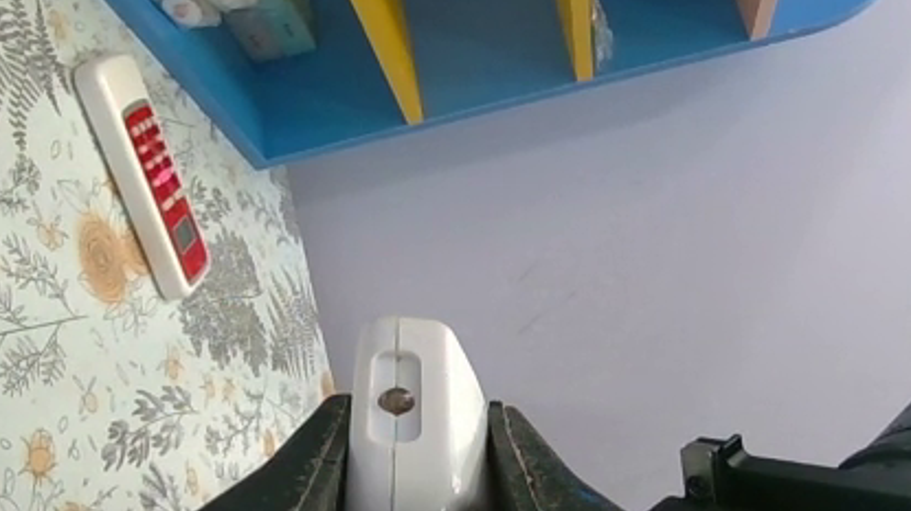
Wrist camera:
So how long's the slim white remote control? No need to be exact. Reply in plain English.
I'd put the slim white remote control at 129 mm.
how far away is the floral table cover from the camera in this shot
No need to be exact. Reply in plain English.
351 mm, roughly.
